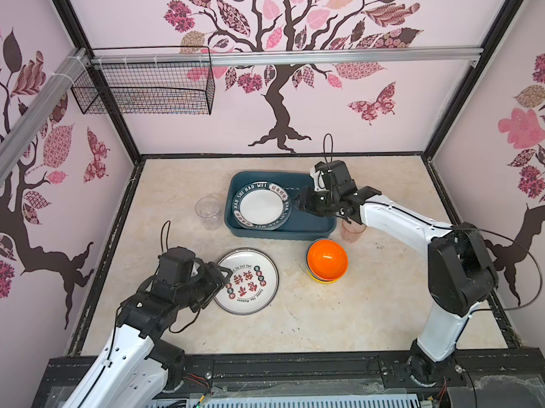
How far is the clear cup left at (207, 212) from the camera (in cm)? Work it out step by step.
True size: about 11.2 cm
Endpoints: (207, 195), (207, 229)
Size in the image = 229 - 195 = 34 px
Focal length: about 310 px
Depth = focal length * true size / size in the image = 310 * 11.2 / 34 = 102.1 cm
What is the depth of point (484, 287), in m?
0.498
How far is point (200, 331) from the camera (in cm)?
83.3
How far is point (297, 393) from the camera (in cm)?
73.4
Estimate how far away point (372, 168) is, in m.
1.201
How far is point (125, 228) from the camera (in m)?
1.035
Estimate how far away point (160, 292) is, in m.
0.590
